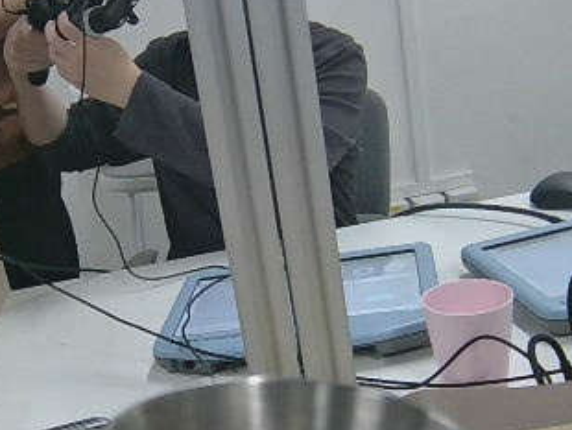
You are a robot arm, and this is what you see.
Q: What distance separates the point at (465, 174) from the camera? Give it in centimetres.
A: 254cm
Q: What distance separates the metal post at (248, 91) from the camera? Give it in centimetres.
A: 46cm
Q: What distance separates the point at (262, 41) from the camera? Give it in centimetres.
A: 45cm
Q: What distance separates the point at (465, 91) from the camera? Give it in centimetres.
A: 247cm
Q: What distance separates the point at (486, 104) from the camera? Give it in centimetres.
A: 249cm
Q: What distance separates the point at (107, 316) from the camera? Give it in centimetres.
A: 106cm
